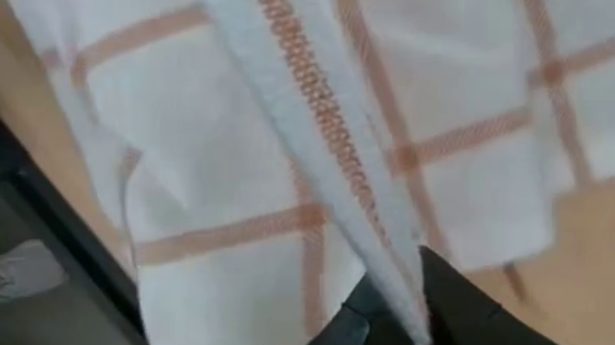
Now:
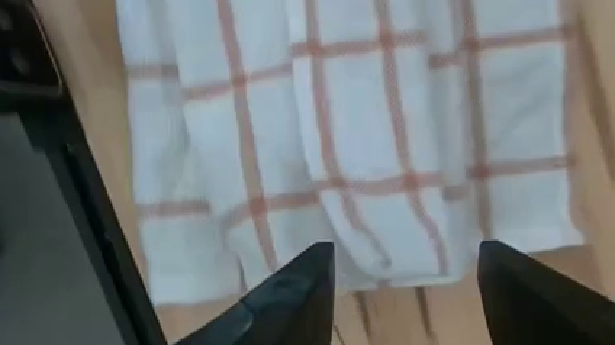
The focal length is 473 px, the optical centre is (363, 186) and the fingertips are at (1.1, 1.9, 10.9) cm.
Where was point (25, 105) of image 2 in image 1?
out of view
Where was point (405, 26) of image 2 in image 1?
out of view
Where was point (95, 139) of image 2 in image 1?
[41, 156]
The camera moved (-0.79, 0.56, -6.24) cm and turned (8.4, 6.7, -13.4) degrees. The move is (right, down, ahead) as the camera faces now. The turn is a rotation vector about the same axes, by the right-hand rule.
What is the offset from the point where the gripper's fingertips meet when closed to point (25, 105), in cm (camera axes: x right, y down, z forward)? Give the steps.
Match in image 1: out of view, so can't triangulate
Depth: about 19.3 cm
Right of the camera: about -14.0 cm
Down from the camera: about -3.4 cm
Offset = (right, down, depth) - fingertips = (-14.0, -3.4, 19.3) - (1.1, 1.9, 10.9) = (-15.1, -5.3, 8.4) cm
If I closed now, would that point be between the fingertips? no
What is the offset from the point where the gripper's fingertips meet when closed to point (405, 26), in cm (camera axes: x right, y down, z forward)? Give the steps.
Match in image 1: out of view, so can't triangulate
Depth: about 21.3 cm
Right of the camera = (x - centre x) * depth / focal length = (405 - 363) * 21.3 / 473 = 1.9 cm
Down from the camera = (y - centre y) * depth / focal length = (26 - 186) * 21.3 / 473 = -7.2 cm
Offset = (right, down, depth) - fingertips = (1.9, -7.2, 21.3) - (1.1, 1.9, 10.9) = (0.8, -9.1, 10.4) cm
If I closed now, would that point be between the fingertips? no
